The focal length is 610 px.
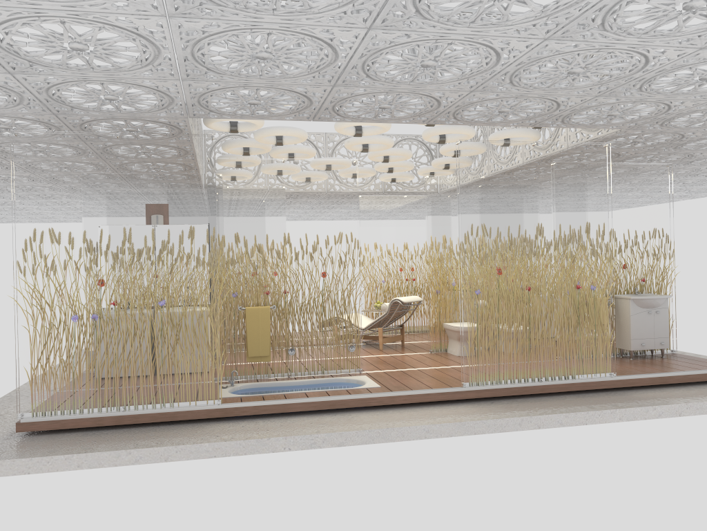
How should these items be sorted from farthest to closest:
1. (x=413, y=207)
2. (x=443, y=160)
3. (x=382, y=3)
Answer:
(x=413, y=207), (x=443, y=160), (x=382, y=3)

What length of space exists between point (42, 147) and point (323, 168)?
10.1 ft

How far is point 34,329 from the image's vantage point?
18.2ft

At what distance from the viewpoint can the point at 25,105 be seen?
5388mm

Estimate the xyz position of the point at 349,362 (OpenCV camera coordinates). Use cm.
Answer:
(-5, 118, 745)

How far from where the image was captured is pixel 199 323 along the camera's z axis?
19.2 ft

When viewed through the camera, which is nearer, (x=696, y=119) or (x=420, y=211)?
(x=696, y=119)

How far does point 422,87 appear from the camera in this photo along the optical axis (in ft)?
16.8

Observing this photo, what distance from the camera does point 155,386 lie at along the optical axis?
5775mm

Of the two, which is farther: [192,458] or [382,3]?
[192,458]

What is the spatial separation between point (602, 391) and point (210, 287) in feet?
14.6

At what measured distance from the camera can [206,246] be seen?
19.3 ft

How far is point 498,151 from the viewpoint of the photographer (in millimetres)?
6530

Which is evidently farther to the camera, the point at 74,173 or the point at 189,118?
the point at 189,118

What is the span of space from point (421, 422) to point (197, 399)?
2.15 metres

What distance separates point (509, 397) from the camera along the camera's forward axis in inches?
264

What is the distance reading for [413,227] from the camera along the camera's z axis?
1155 centimetres

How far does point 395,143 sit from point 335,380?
6.99 metres

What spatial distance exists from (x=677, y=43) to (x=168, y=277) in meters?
4.60

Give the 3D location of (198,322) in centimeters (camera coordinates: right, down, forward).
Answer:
(-148, 55, 586)

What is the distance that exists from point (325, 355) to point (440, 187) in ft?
10.5

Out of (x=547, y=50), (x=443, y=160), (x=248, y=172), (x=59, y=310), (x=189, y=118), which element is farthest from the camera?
(x=443, y=160)

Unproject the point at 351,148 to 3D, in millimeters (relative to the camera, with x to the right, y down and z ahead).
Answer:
(-35, -1689, 8888)
